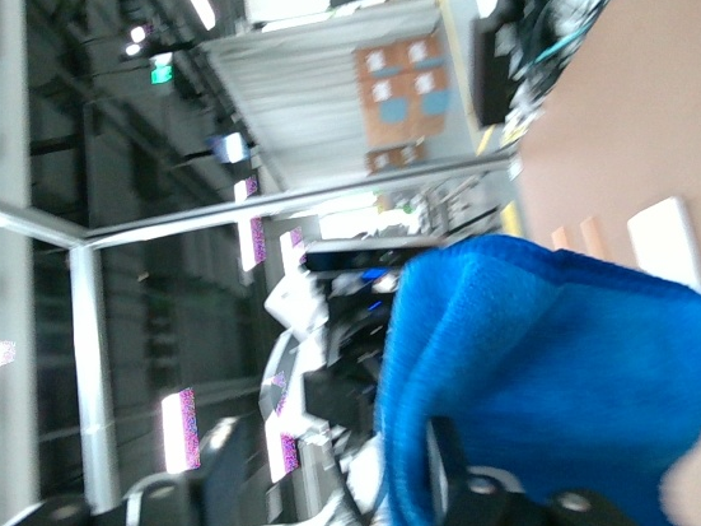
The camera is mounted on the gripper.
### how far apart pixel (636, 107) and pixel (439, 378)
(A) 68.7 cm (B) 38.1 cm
(A)

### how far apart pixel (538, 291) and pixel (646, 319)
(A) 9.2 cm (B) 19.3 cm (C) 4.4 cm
(C)

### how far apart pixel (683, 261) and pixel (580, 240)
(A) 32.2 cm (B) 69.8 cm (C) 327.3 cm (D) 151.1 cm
(A)

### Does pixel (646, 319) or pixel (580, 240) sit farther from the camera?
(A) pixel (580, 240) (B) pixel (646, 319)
(A)

